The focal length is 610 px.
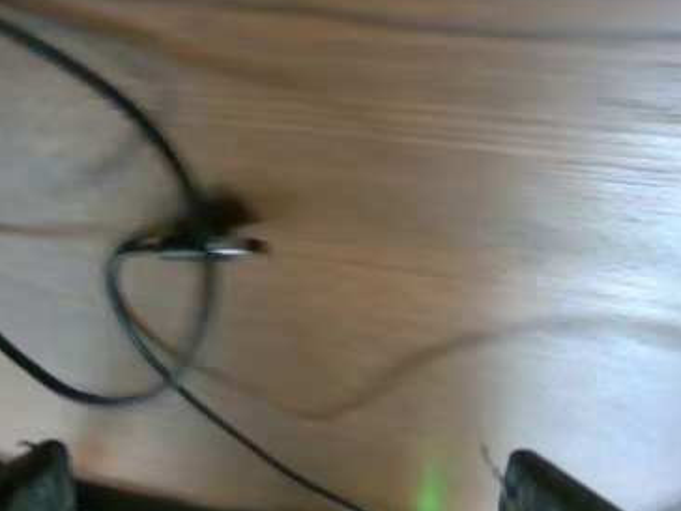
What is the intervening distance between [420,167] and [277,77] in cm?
4.1

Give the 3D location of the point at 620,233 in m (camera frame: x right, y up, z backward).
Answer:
(0.068, 0.006, -0.155)

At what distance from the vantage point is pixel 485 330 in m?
0.192

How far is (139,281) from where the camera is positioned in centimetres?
20.9

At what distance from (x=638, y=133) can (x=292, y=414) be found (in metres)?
0.177

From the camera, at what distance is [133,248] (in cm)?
19.4

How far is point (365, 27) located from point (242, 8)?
2.7 centimetres

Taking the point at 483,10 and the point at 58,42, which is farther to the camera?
the point at 58,42

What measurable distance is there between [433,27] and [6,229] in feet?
0.520

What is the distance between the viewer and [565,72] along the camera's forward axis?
0.416 ft

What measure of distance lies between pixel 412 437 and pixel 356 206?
0.126 metres

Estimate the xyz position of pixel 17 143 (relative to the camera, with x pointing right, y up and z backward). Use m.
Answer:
(-0.094, 0.033, -0.169)

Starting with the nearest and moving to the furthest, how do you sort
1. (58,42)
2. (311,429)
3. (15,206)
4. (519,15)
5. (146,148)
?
(519,15)
(58,42)
(146,148)
(15,206)
(311,429)

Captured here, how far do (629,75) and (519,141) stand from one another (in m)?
0.025

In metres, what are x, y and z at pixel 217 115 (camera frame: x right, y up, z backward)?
(-0.031, 0.035, -0.150)

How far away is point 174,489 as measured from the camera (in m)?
0.357

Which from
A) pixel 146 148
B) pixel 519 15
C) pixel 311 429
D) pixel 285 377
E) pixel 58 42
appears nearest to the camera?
pixel 519 15

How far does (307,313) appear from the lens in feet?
0.667

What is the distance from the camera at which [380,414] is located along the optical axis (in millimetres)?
244

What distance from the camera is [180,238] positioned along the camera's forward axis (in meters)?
0.187

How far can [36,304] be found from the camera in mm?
234

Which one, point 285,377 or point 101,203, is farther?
point 285,377

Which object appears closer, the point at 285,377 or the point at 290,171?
the point at 290,171
